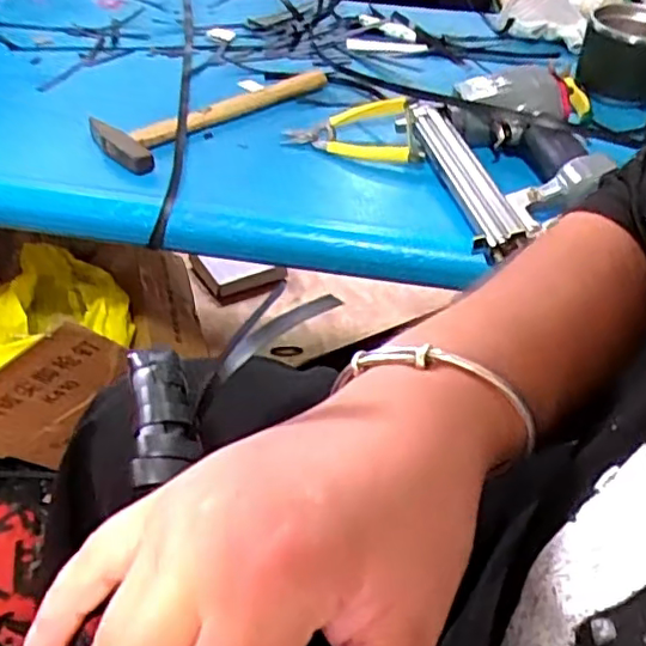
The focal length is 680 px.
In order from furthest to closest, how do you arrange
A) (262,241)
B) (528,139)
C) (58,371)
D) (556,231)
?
(58,371), (528,139), (262,241), (556,231)

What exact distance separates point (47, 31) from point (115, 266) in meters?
0.313

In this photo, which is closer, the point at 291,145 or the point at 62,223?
the point at 62,223

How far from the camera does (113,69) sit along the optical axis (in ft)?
2.730

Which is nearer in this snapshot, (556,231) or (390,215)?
(556,231)

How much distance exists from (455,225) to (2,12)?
2.354 ft

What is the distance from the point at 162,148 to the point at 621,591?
578 millimetres

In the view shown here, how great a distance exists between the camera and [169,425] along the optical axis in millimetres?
243

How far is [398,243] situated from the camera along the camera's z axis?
1.878ft

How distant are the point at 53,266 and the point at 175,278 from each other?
0.170 meters

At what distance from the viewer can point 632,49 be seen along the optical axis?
753 millimetres

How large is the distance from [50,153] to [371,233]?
312mm

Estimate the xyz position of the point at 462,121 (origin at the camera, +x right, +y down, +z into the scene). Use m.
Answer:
(0.136, -0.197, 0.666)

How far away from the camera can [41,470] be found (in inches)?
37.65

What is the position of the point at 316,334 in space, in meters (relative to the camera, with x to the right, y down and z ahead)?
(-0.010, 0.018, 1.071)

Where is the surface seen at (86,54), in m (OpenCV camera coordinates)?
(-0.293, -0.333, 0.845)

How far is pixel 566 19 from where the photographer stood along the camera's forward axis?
91.7cm

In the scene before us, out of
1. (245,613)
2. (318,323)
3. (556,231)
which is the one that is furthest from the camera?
(318,323)

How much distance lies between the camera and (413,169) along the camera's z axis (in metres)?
0.656

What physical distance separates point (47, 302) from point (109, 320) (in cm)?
25.4

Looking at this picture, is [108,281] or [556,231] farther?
[108,281]

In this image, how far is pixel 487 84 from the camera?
0.672 meters

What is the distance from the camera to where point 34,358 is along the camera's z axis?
751 mm
